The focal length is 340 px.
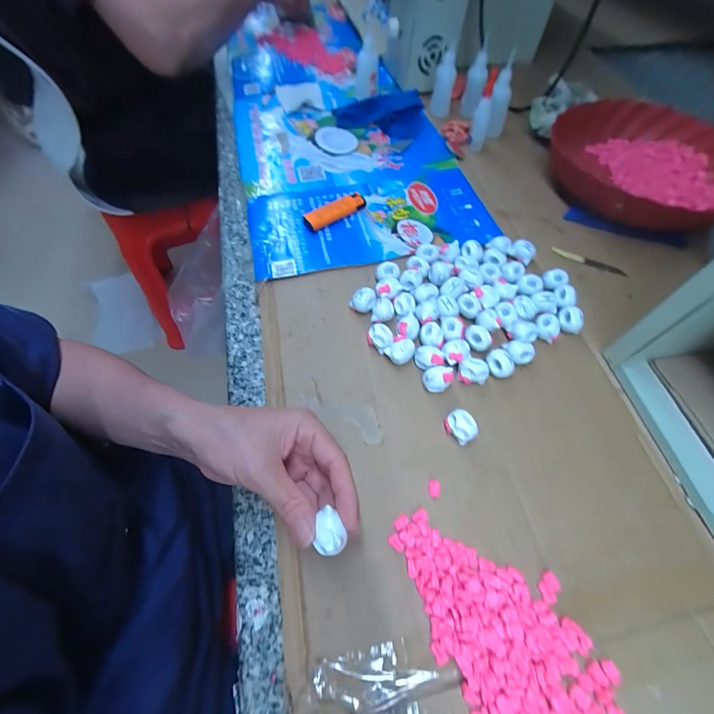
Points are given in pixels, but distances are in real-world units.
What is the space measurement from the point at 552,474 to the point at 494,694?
15.3 centimetres

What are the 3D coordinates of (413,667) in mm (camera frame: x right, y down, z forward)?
(36, 197, 218)

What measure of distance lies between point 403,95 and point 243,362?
475mm

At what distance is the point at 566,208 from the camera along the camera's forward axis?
43.4 cm

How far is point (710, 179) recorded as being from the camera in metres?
0.446

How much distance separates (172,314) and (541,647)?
598 millimetres

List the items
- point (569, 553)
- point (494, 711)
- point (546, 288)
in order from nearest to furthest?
point (494, 711)
point (569, 553)
point (546, 288)

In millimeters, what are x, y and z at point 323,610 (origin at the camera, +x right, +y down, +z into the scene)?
(-22, 172, 234)

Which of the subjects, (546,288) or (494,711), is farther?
(546,288)

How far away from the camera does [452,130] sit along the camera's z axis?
496 millimetres

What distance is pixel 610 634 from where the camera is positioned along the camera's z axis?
0.224 metres

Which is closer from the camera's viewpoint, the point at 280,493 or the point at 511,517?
the point at 280,493

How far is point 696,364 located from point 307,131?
55.1cm

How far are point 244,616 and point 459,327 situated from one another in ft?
0.930

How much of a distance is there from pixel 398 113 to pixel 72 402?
539 mm

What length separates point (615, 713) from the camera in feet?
0.660

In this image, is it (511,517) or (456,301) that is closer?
(511,517)

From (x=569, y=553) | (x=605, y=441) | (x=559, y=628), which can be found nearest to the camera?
(x=559, y=628)

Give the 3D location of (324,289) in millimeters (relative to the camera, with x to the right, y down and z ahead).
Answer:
(-34, -72, 368)

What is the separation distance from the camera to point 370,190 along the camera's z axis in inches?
17.83

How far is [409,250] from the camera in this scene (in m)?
0.393

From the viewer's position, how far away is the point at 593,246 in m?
0.400

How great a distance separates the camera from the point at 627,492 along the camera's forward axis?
10.71 inches
